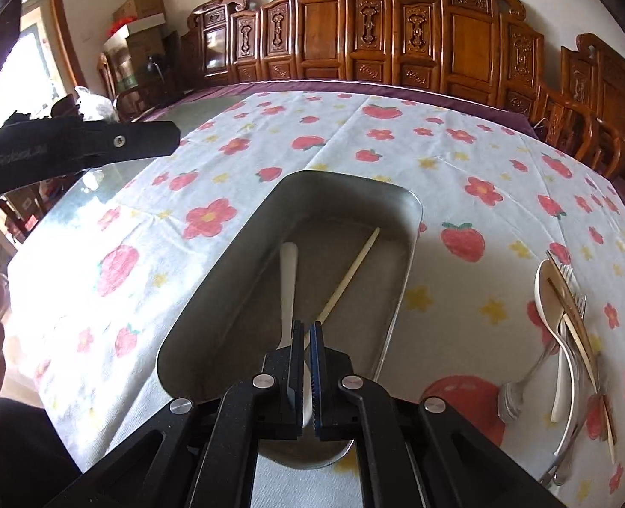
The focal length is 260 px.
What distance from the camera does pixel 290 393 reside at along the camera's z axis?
0.244ft

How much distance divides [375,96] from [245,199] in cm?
43.1

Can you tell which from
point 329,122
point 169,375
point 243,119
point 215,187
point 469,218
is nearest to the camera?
point 169,375

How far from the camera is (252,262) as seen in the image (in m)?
0.209

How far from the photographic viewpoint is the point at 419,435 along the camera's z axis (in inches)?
2.31

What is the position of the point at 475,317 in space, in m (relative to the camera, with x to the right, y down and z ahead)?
(0.132, 0.050, 0.179)

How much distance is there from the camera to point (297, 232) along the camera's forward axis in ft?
0.830

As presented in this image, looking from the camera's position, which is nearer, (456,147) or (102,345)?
(102,345)

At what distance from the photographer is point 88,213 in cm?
36.1

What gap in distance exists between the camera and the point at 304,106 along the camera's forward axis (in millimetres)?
500

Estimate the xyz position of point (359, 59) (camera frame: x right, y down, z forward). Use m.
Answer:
(0.220, -0.897, 0.960)

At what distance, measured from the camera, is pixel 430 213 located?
25.7 centimetres

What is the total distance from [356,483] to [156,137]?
224 millimetres

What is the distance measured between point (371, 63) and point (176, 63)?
136.3 centimetres

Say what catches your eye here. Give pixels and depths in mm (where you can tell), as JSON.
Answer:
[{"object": "metal tray", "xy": [410, 250]}, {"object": "white spoon", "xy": [288, 284], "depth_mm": 213}, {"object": "single chopstick", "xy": [350, 276], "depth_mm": 215}]

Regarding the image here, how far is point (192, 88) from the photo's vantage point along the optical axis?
55.59 inches

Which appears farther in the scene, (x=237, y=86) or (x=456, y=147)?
(x=237, y=86)

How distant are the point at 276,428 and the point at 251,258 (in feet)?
0.515
